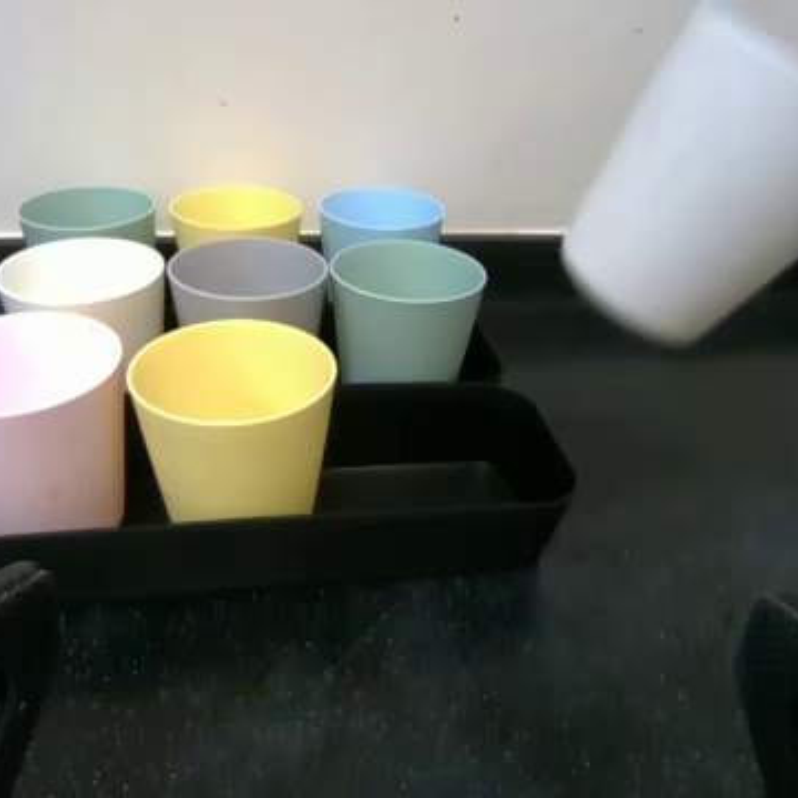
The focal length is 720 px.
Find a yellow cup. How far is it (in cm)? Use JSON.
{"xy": [231, 377], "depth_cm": 30.2}
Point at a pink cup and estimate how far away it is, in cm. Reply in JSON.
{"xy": [9, 384], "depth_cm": 28.3}
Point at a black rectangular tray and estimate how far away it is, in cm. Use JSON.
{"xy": [448, 475], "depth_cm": 34.9}
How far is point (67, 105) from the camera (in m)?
0.422
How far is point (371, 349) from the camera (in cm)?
34.2
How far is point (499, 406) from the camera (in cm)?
33.8
